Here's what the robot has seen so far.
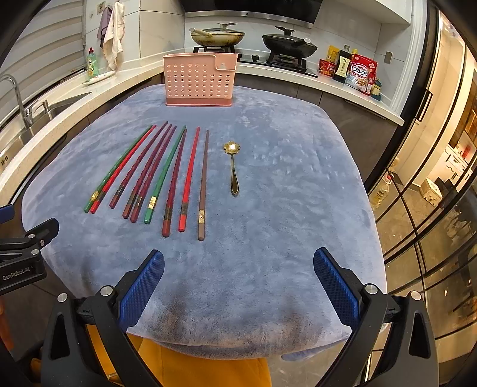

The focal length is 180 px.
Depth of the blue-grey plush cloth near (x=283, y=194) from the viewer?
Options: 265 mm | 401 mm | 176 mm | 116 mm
265 mm
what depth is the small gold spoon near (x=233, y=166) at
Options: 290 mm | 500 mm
290 mm
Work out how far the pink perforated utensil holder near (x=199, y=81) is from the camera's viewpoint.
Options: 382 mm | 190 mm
382 mm
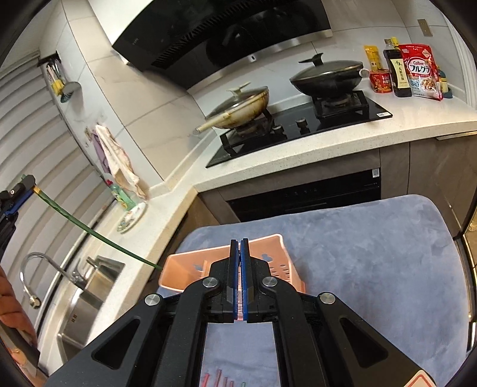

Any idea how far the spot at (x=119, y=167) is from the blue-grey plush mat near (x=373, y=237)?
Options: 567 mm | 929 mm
929 mm
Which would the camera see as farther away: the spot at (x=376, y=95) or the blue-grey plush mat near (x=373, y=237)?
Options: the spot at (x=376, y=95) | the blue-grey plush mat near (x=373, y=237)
the spot at (x=376, y=95)
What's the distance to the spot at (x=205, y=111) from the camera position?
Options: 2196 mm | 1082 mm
1082 mm
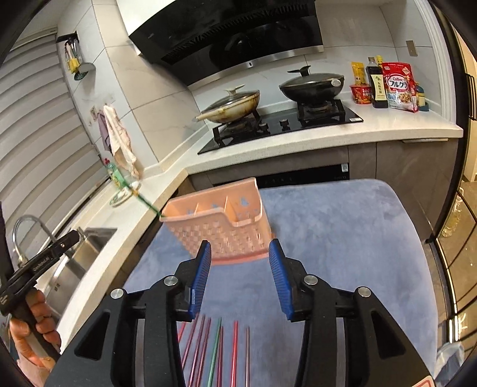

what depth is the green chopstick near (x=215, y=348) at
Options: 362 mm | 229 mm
229 mm
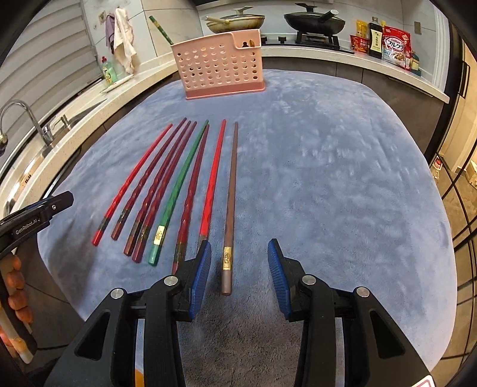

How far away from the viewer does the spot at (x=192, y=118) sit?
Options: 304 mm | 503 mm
304 mm
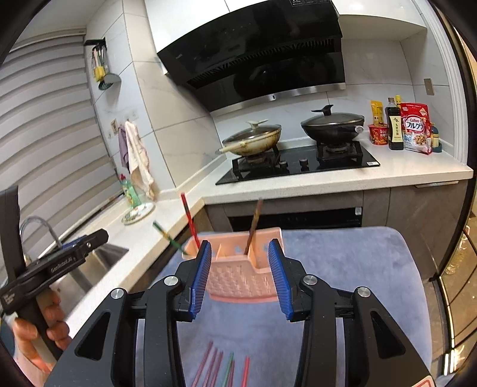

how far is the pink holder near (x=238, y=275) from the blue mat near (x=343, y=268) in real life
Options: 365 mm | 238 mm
238 mm
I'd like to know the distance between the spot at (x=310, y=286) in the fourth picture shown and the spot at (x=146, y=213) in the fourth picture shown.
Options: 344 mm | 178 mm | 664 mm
178 mm
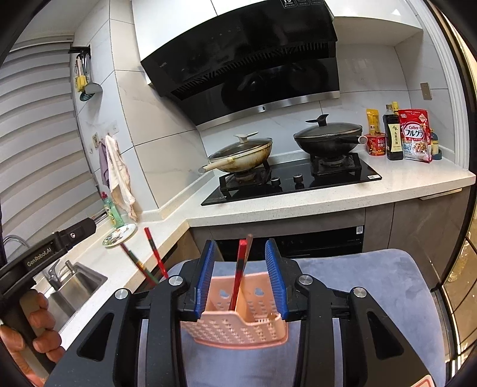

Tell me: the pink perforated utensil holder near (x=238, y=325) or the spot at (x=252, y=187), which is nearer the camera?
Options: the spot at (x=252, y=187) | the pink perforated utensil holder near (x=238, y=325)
the pink perforated utensil holder near (x=238, y=325)
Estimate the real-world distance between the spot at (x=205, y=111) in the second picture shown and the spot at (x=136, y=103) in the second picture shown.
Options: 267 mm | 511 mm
511 mm
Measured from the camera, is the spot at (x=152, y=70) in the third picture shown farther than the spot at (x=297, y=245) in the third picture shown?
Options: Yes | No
Yes
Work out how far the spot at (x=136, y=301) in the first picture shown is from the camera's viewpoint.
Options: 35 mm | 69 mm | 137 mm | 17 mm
69 mm
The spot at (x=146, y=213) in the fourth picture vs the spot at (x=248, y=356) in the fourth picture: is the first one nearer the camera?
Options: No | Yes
No
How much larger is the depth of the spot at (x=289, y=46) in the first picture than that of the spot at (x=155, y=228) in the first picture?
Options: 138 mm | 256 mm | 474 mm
474 mm
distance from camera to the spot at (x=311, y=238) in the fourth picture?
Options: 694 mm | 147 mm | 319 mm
147 mm
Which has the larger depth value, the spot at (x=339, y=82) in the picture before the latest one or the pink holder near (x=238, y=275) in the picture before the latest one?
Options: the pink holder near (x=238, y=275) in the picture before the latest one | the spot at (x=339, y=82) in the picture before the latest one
the spot at (x=339, y=82) in the picture before the latest one
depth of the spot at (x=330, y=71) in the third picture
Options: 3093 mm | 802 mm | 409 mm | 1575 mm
802 mm
